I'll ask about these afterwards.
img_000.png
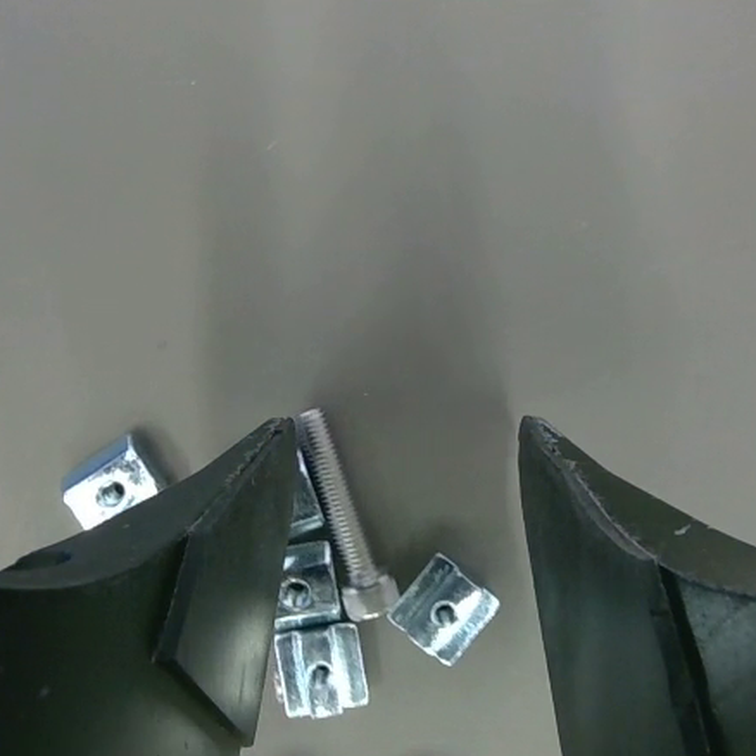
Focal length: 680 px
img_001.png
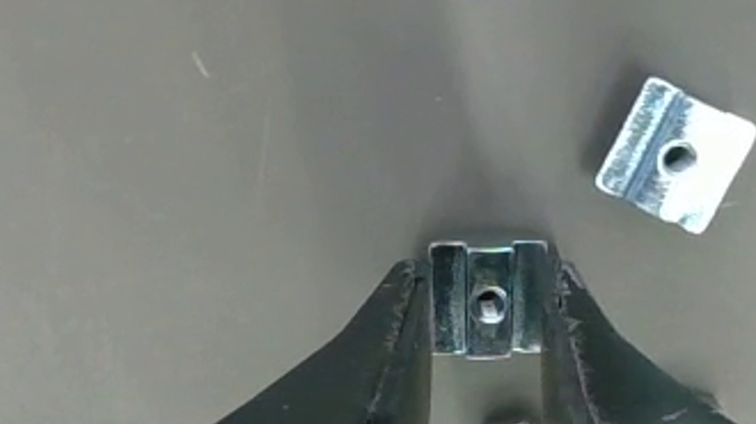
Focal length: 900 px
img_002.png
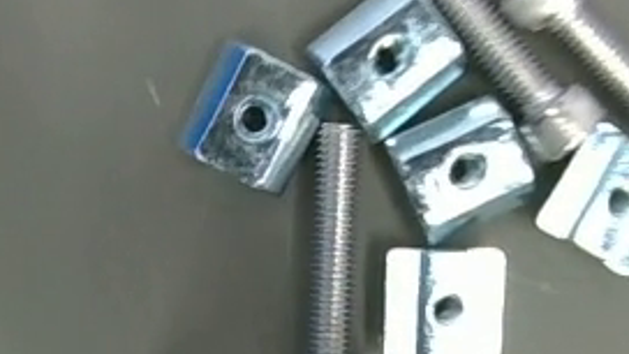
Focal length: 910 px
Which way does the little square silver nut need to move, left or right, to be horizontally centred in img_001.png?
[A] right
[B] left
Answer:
B
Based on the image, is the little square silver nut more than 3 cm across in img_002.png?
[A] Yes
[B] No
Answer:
B
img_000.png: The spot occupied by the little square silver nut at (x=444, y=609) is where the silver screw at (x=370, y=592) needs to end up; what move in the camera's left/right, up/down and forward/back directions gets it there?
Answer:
1.7 cm to the right / 0.4 cm down / 0.1 cm back
